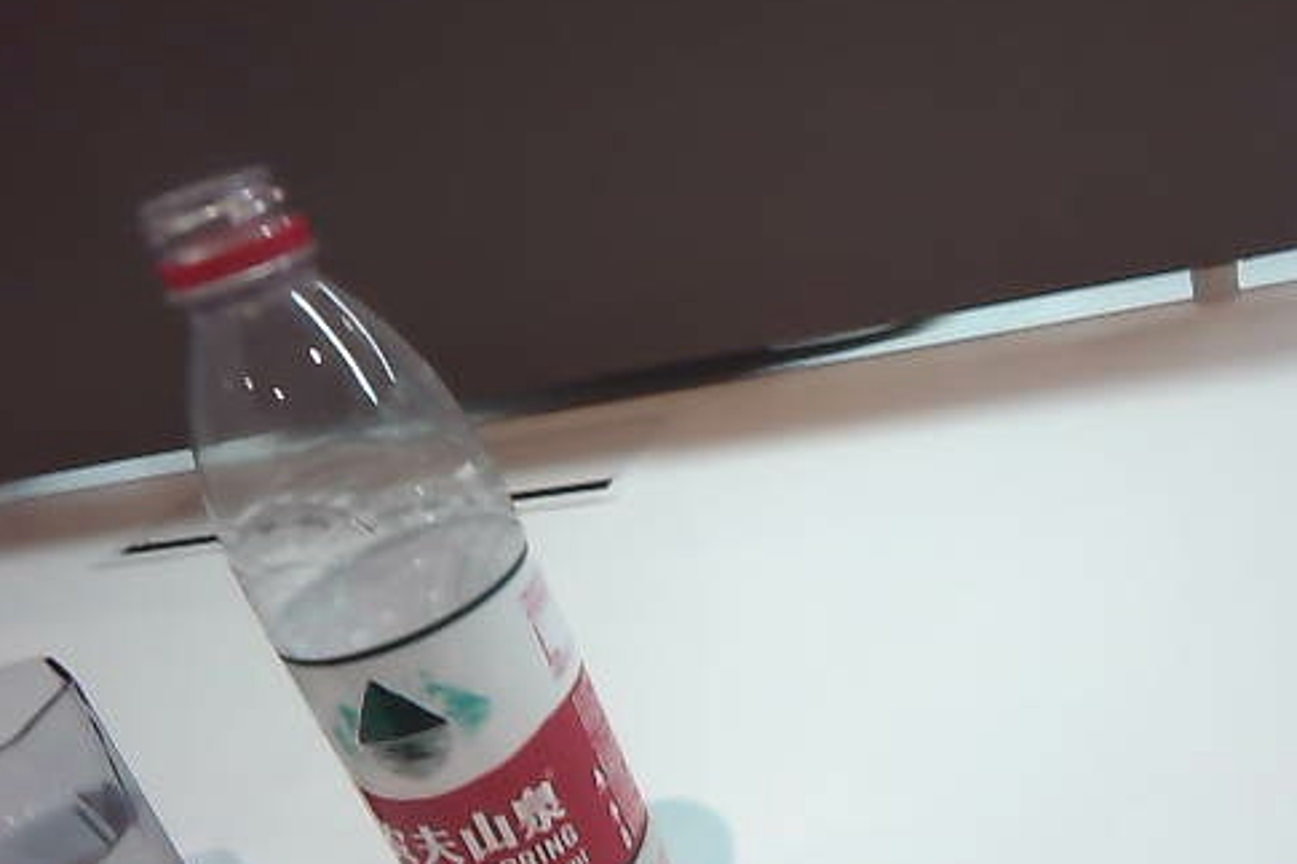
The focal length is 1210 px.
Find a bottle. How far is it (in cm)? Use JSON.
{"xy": [418, 643], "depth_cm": 26.6}
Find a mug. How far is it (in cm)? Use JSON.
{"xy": [38, 859], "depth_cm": 34.9}
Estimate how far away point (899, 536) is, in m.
0.521
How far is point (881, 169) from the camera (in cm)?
64.9
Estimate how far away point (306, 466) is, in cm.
25.4
